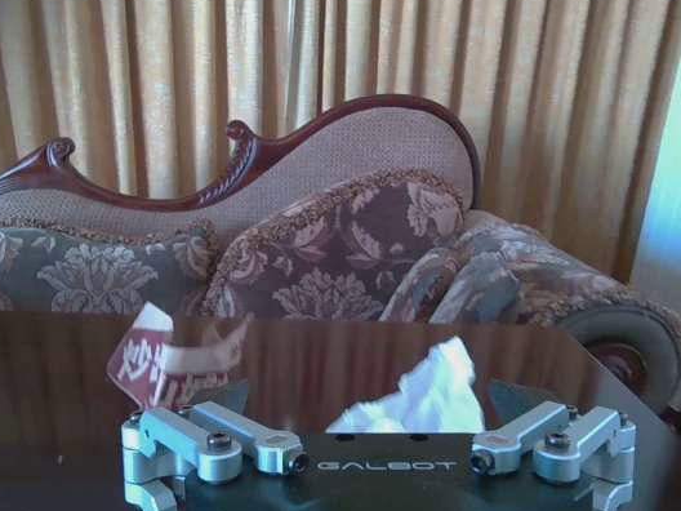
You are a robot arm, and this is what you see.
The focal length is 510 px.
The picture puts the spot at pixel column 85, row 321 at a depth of 0.51 meters.
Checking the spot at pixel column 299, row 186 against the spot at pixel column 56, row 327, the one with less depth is the spot at pixel column 56, row 327.
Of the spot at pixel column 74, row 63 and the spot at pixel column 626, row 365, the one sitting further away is the spot at pixel column 74, row 63.
